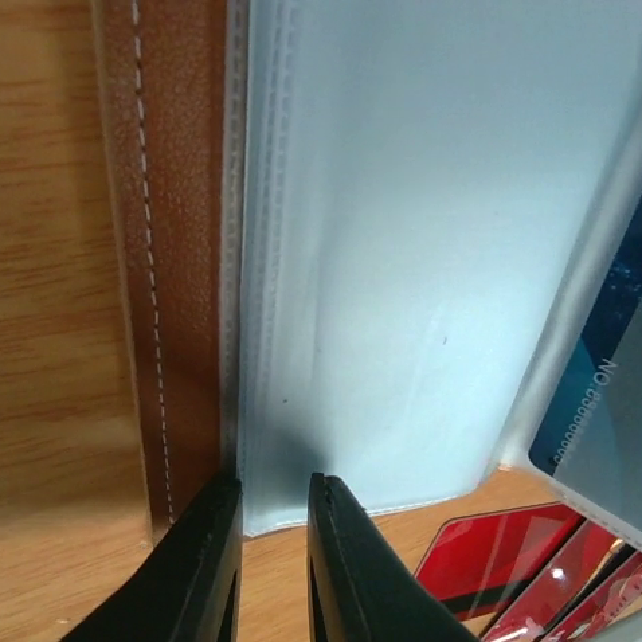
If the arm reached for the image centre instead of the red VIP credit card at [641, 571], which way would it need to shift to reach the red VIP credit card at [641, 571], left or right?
right
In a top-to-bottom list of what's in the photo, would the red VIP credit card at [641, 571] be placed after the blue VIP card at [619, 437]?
yes
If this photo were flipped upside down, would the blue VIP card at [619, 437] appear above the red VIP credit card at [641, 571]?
no
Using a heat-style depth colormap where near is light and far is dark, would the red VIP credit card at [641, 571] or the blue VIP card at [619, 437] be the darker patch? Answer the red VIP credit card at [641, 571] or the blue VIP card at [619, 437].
the red VIP credit card
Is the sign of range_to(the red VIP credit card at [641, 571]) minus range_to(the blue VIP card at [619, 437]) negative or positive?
positive
